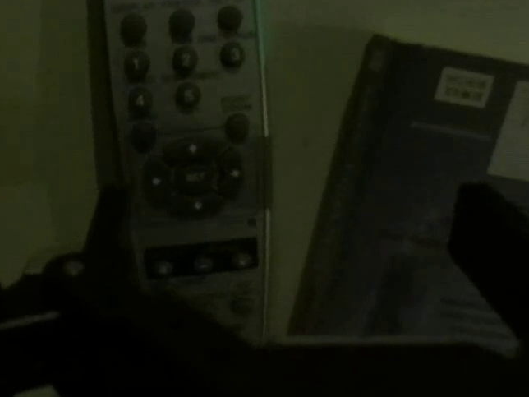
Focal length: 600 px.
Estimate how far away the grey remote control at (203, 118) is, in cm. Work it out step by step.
Physical size ≈ 4.3 cm
Endpoints: (115, 127), (267, 112)
Apparent size = √((267 - 115)² + (127 - 112)²) = 153 px
Distance from the camera = focal length · physical size / apparent size = 600 · 4.3 / 153 = 16.9 cm
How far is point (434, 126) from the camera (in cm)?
16.7
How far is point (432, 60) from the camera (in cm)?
16.2
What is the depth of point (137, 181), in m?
0.170
